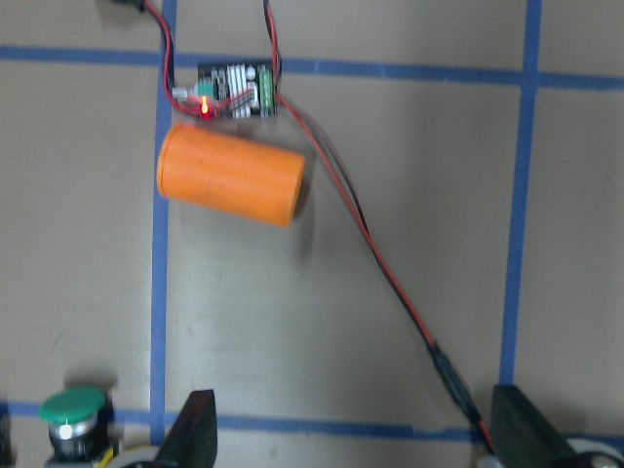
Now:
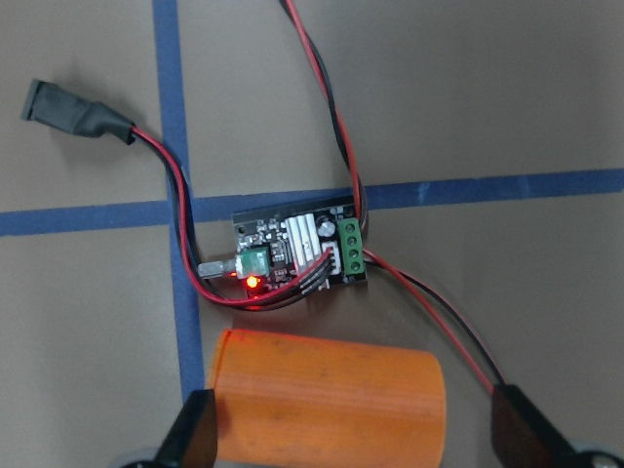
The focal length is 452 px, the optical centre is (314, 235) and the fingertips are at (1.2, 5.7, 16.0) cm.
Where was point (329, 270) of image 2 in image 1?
[249, 101]
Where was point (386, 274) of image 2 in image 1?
[288, 114]
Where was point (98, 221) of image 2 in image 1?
[117, 59]
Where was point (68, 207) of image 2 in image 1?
[100, 48]
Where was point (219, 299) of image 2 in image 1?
[181, 108]
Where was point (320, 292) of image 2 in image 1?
[247, 121]
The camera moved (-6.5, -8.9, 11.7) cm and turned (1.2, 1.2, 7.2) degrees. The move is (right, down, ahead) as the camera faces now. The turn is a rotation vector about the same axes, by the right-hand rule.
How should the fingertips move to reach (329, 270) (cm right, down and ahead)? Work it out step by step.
Match in image 1: (249, 101)
Lens distortion: small
Without the rotation = (249, 101) rotated by (-1.2, -1.2, -7.2) degrees = (224, 121)
Shift in y = 121 - 270 = -149 px
Pixels from centre = 121 - 235 = -114 px
Depth = (focal length * move down - pixels from centre * move ahead) / shift = (452 * (-8.9) - (-114) * 11.7) / (-149) = (-4022.8 - (-1333.8)) / (-149) = -2689 / (-149) = 18.0 cm
Right of the camera = (x - centre x) * depth / focal length = (329 - 314) * 18.0 / 452 = 0.6 cm
Down from the camera = (y - centre y) * depth / focal length = (270 - 235) * 18.0 / 452 = 1.4 cm
From the fingertips = (right, down, depth) - fingertips = (0.6, 1.4, 18.0) - (1.2, 5.7, 16.0) = (-0.6, -4.3, 2.0) cm
Between the fingers? no
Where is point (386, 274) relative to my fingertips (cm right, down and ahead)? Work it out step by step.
Match in image 1: (288, 114)
Lens distortion: small
Without the rotation = (288, 114) rotated by (-1.2, -1.2, -7.2) degrees = (264, 129)
Shift in y = 129 - 274 = -145 px
Pixels from centre = 129 - 235 = -106 px
Depth = (focal length * move down - pixels from centre * move ahead) / shift = (452 * (-8.9) - (-106) * 11.7) / (-145) = (-4022.8 - (-1240.2)) / (-145) = -2782.6 / (-145) = 19.2 cm
Right of the camera = (x - centre x) * depth / focal length = (386 - 314) * 19.2 / 452 = 3.1 cm
Down from the camera = (y - centre y) * depth / focal length = (274 - 235) * 19.2 / 452 = 1.7 cm
From the fingertips = (right, down, depth) - fingertips = (3.1, 1.7, 19.2) - (1.2, 5.7, 16.0) = (1.9, -4.0, 3.2) cm
Between the fingers? no
